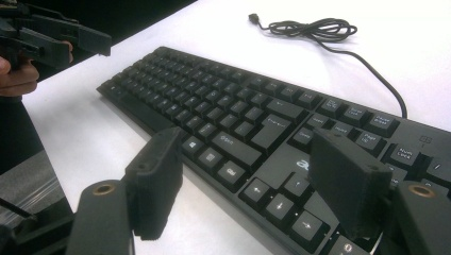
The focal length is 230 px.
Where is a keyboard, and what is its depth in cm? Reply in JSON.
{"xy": [248, 116], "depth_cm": 20.3}
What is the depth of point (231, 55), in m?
0.34
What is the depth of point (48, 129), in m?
0.31
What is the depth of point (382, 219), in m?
0.06
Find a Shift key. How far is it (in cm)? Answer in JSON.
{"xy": [245, 154], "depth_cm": 17.6}
